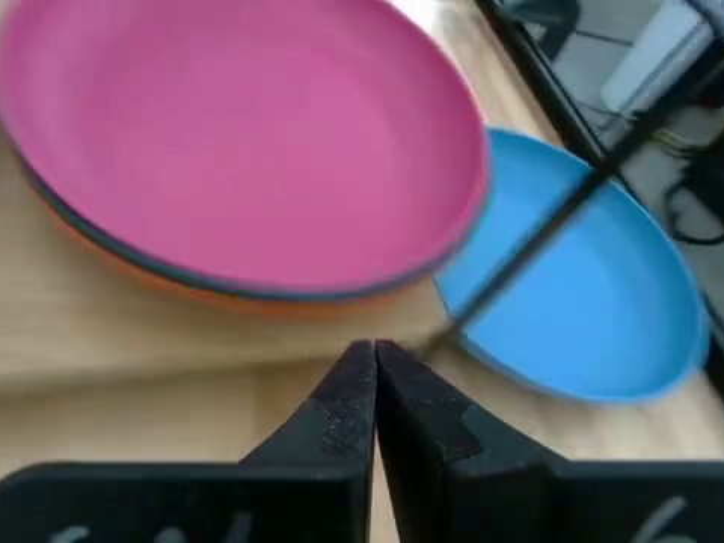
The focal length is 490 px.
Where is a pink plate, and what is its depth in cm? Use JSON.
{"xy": [252, 133], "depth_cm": 21.0}
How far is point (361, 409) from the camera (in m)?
0.072
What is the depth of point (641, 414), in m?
0.269
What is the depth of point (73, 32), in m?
0.196
